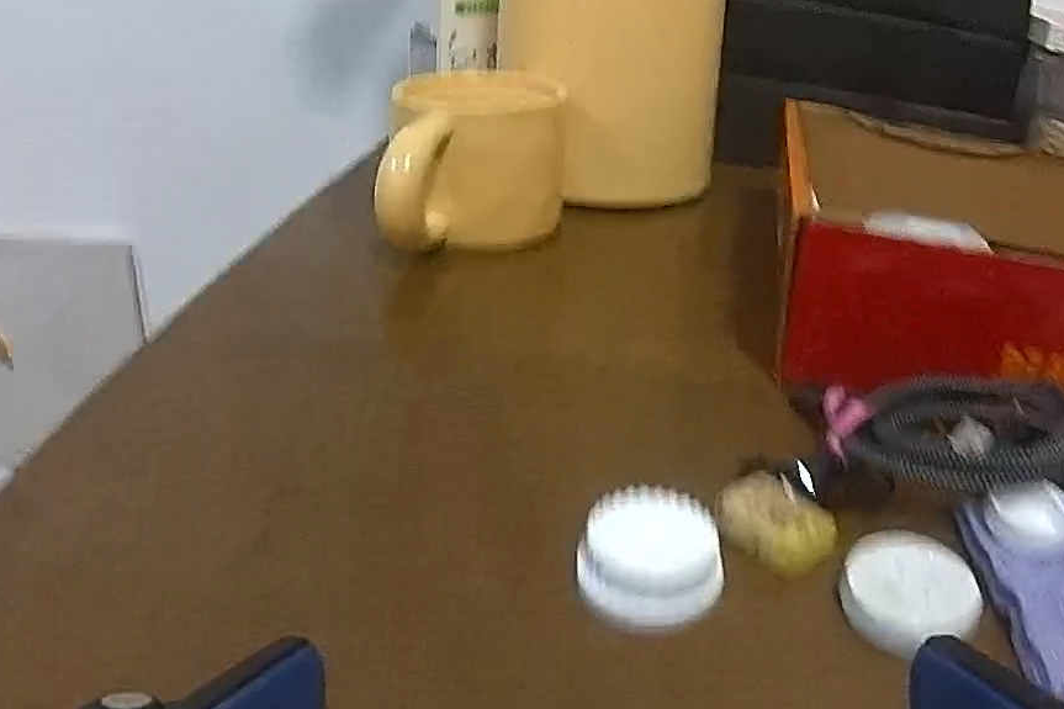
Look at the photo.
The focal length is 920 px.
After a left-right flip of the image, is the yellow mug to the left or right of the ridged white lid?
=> Right
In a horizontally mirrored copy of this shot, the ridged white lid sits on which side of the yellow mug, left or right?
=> Left
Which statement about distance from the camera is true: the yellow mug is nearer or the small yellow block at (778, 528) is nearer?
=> The small yellow block is nearer
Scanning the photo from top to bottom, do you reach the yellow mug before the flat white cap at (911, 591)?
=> Yes
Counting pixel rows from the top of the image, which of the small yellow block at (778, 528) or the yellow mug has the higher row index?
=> The small yellow block
